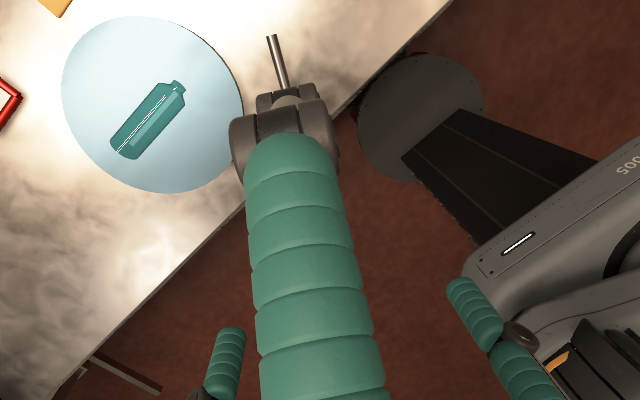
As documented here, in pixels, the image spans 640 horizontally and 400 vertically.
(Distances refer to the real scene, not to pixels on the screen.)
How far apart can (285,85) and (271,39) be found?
6.4 cm

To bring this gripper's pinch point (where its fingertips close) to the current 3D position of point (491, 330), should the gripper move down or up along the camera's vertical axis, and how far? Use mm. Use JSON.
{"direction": "down", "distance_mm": 28}

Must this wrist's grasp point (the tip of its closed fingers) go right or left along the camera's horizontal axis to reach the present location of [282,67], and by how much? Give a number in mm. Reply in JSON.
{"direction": "left", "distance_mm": 60}

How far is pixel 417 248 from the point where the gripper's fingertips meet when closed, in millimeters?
1602

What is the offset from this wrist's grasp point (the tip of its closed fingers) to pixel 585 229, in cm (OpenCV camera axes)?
(25.3, 0.1, 16.6)

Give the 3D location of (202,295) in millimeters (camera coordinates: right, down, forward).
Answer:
(-580, 471, 1724)

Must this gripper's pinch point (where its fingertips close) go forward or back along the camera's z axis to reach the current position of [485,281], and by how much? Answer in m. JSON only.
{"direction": "forward", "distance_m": 0.209}

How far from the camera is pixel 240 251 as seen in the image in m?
1.637

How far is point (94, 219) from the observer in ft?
1.971

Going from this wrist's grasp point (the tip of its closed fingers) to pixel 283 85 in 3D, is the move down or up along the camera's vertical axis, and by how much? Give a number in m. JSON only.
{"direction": "up", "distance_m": 0.197}

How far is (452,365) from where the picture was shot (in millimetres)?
2037

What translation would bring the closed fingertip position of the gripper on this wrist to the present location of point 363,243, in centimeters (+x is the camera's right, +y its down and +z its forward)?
(20.1, 17.9, 148.8)

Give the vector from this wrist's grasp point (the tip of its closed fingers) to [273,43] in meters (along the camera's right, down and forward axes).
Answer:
(-0.071, -0.248, 0.318)

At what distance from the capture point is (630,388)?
0.229 m

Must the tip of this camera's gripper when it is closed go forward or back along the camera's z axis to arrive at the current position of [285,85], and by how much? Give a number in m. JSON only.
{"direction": "forward", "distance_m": 0.342}

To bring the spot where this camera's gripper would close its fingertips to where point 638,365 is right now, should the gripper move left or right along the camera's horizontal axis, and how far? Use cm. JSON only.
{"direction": "right", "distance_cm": 22.2}

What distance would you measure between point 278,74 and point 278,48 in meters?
0.035

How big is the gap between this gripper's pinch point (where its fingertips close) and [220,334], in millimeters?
72

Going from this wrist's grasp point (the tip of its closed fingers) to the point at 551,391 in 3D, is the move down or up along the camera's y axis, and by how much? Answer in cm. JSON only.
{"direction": "down", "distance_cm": 3.9}
